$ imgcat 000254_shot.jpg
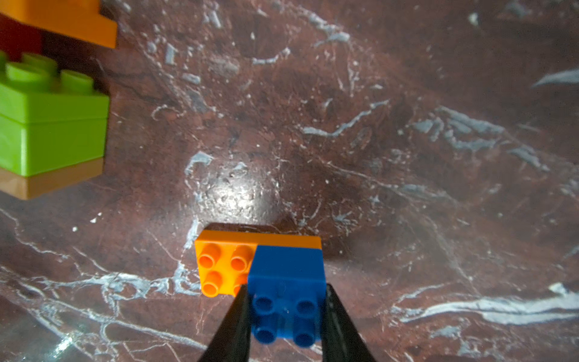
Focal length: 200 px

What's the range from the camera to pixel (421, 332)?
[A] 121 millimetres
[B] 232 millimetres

[A] 121 millimetres

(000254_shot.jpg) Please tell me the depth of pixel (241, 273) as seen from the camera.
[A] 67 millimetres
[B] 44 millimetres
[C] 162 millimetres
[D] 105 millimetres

[D] 105 millimetres

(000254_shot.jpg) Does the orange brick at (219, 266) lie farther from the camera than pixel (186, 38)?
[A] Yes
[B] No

[A] Yes

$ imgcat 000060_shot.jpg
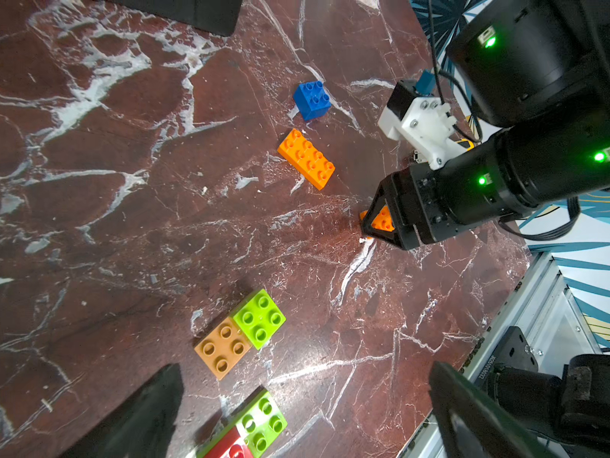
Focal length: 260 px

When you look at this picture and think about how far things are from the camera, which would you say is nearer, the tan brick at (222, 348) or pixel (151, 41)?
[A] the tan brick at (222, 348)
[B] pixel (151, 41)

[A] the tan brick at (222, 348)

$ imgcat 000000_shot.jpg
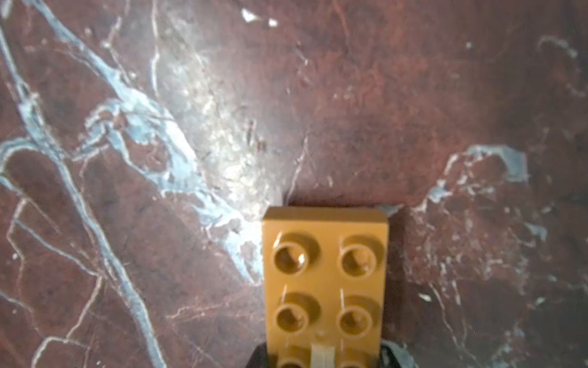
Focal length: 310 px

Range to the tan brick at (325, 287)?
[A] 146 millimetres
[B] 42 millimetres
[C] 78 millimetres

[C] 78 millimetres

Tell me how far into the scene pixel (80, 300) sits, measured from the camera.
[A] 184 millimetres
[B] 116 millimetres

[B] 116 millimetres

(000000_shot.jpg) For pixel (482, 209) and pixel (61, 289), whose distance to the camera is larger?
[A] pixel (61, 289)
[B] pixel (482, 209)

[A] pixel (61, 289)

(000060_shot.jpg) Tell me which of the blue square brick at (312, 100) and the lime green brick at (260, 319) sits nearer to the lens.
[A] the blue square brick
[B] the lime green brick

[B] the lime green brick

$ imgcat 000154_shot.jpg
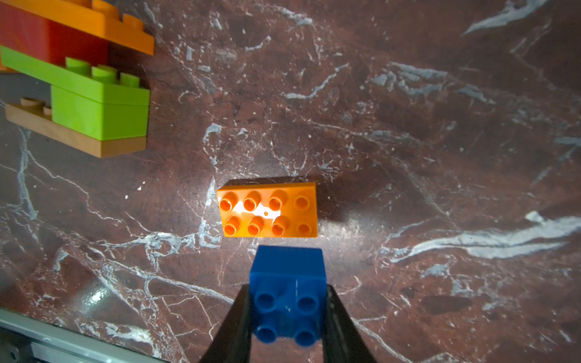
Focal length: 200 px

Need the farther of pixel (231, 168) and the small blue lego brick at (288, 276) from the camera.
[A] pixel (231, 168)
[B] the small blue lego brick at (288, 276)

[A] pixel (231, 168)

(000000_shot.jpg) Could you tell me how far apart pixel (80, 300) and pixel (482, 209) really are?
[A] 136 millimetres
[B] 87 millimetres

[A] 136 millimetres

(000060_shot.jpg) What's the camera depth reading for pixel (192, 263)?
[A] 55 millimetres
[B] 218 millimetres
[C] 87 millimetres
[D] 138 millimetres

[B] 218 millimetres

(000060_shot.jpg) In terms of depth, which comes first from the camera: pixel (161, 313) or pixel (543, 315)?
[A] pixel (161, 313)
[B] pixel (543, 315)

[A] pixel (161, 313)

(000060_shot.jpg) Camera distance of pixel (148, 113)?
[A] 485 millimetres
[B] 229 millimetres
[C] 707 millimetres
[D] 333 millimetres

[B] 229 millimetres

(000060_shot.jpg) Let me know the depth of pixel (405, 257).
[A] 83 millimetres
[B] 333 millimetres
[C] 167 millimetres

[B] 333 millimetres

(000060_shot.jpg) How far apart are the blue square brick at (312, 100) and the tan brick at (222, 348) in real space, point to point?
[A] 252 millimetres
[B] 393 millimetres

[A] 252 millimetres

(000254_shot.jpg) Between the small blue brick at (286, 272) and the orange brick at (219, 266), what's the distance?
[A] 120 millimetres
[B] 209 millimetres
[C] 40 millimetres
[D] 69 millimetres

[C] 40 millimetres

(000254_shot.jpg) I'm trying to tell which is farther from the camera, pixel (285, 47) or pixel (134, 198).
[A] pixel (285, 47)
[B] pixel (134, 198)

[B] pixel (134, 198)

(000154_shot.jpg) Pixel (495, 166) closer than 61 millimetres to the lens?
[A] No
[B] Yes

[A] No

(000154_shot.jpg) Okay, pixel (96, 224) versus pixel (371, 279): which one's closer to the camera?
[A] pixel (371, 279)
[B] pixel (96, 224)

[A] pixel (371, 279)

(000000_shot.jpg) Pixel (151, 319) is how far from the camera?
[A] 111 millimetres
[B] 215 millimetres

[A] 111 millimetres

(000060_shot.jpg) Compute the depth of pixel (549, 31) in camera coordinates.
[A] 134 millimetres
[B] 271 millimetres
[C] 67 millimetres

[A] 134 millimetres

